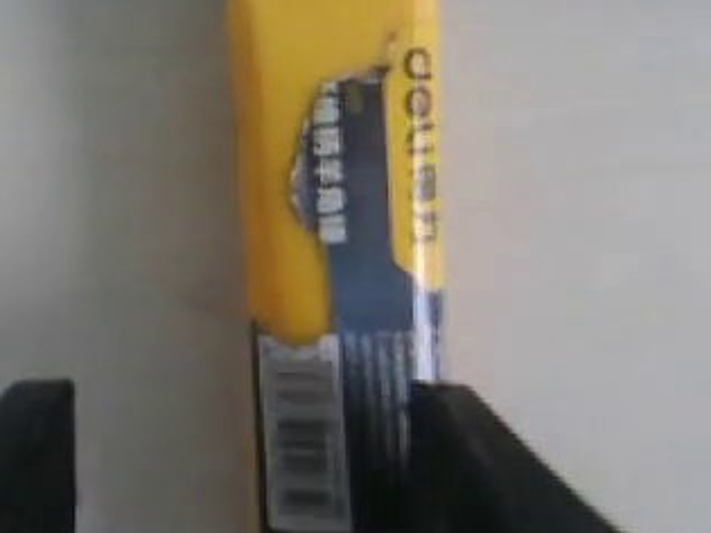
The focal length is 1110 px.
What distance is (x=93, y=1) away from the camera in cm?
14.4

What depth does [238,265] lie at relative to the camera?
15.2 centimetres

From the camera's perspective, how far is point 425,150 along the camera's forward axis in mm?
129

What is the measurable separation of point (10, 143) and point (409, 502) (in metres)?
0.07

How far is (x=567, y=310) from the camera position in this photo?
0.16 metres

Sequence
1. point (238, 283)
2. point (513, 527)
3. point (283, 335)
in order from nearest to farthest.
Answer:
point (513, 527), point (283, 335), point (238, 283)

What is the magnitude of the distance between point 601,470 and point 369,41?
72 mm

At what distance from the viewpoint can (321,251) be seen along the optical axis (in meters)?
0.13

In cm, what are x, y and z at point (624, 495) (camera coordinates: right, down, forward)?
(3.7, 3.1, 16.3)

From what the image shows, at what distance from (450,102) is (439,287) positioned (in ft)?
0.10

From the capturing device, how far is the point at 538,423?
160mm

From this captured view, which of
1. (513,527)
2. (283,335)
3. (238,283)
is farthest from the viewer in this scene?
(238,283)

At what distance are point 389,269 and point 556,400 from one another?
0.137 feet

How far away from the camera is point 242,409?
155 mm

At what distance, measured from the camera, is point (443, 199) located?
0.504ft

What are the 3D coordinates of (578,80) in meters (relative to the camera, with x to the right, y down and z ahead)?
(0.030, -0.025, 0.153)

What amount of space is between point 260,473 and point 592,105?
6.6cm

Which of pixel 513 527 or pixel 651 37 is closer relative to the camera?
pixel 513 527

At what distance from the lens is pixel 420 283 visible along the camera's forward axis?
0.13 metres

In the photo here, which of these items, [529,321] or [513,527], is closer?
[513,527]

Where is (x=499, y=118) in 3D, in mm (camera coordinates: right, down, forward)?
(20, -20, 153)

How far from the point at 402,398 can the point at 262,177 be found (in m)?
0.03

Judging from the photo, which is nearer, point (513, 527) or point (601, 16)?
point (513, 527)
